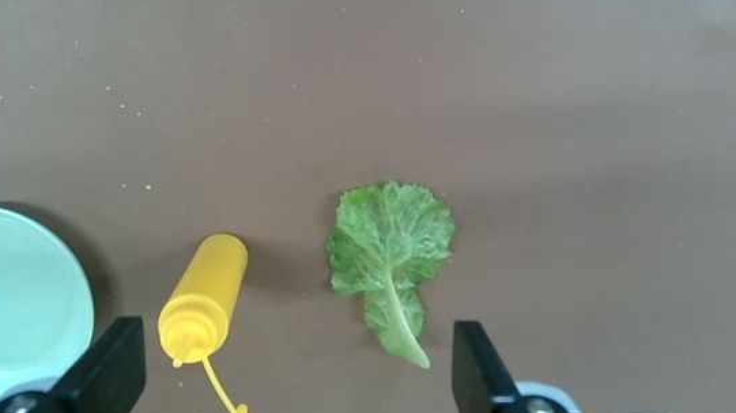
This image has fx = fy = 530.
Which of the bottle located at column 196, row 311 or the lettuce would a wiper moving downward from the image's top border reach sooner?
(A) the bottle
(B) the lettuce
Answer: (B)
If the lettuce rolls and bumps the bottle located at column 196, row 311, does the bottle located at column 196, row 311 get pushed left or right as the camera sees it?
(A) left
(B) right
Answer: (A)
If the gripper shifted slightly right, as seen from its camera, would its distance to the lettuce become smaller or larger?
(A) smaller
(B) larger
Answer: (A)
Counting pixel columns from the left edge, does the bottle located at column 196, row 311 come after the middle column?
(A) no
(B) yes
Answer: (A)
